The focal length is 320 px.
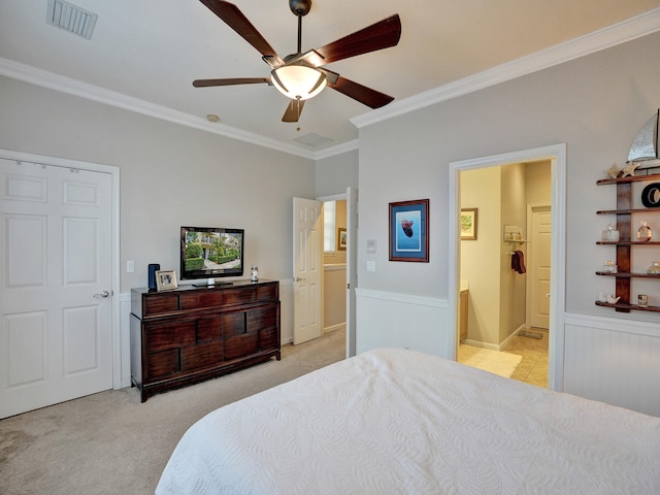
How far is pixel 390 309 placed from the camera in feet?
11.2

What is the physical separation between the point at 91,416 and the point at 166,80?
2.95 m

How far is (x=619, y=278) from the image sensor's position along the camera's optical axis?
216 centimetres

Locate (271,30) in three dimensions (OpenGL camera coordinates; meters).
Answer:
(-0.39, 1.46, -2.15)

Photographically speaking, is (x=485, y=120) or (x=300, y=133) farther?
(x=300, y=133)

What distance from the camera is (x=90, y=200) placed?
3.03 meters

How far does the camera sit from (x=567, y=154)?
2346 millimetres

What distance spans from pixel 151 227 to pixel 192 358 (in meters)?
1.44

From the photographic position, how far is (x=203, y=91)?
3.02 m

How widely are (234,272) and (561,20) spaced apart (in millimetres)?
3739

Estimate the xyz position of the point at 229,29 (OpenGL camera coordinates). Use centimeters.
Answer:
(-68, 148, -216)

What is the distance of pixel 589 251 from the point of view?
7.45 ft

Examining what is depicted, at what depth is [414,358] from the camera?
2039 millimetres

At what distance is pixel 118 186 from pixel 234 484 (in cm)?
313

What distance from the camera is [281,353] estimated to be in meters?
4.18

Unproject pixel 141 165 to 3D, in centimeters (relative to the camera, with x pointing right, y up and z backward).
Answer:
(-197, 86, -334)

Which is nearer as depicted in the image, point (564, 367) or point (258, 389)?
point (564, 367)

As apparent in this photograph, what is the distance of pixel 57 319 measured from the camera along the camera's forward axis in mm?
2873

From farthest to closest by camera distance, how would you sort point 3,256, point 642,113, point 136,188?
point 136,188
point 3,256
point 642,113

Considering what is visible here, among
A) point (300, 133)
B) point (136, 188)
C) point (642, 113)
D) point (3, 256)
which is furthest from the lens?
point (300, 133)

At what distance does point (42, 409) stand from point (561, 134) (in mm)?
4783

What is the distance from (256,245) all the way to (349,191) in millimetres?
1449

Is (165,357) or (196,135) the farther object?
(196,135)
